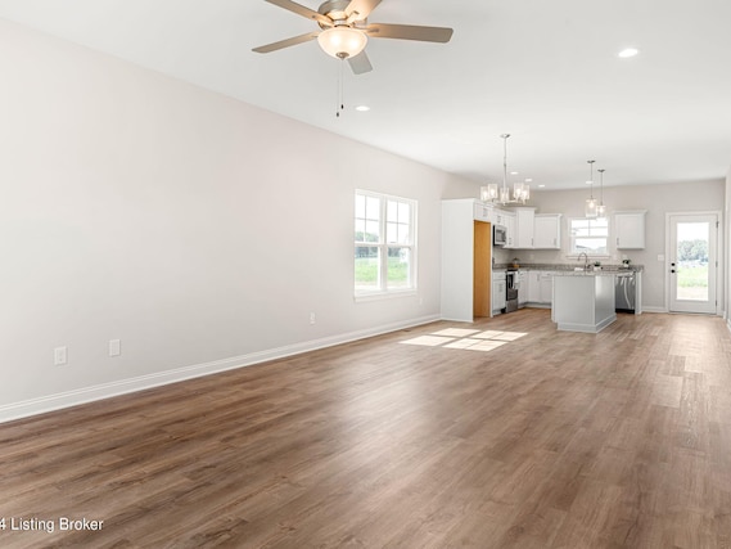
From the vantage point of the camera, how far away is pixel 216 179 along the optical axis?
4.88m

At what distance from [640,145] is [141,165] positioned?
6.46 metres

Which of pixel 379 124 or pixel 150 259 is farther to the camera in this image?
pixel 379 124

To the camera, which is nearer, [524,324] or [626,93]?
[626,93]

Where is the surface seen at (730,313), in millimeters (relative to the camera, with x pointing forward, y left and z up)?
(7743, -5817, -613)

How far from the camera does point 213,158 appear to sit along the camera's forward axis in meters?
4.85

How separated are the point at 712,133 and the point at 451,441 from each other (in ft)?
18.8

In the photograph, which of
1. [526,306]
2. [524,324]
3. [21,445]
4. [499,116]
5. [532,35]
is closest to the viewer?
[21,445]

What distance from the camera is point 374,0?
257cm

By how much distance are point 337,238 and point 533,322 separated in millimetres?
4211

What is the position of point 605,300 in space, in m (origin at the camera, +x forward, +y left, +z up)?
(8.23, -4.06, -0.43)

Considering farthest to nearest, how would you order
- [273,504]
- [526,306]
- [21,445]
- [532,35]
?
[526,306] → [532,35] → [21,445] → [273,504]

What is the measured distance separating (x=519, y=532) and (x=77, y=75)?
4.29m

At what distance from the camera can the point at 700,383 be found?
14.4 ft

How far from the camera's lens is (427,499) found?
7.51 ft

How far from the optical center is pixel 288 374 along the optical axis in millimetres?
4773

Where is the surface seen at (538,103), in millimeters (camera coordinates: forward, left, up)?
(5057, -1800, 1773)

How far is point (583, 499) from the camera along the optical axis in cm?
228

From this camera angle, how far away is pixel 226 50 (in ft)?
12.8

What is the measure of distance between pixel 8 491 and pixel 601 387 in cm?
425

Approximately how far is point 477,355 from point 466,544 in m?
3.90

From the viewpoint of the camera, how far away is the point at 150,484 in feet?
8.08

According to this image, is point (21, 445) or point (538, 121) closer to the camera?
point (21, 445)
